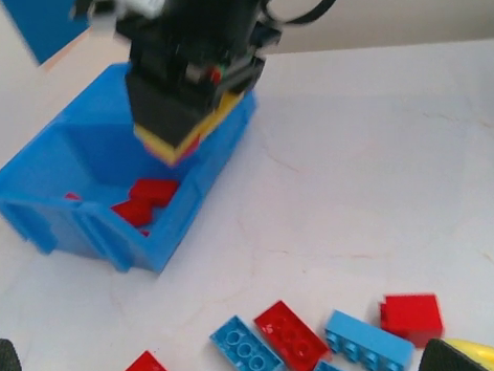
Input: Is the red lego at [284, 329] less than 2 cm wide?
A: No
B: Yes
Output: A
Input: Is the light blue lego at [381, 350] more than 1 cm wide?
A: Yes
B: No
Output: A
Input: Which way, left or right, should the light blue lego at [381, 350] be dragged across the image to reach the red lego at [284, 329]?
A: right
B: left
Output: B
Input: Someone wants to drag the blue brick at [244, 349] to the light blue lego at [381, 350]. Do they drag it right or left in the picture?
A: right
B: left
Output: A
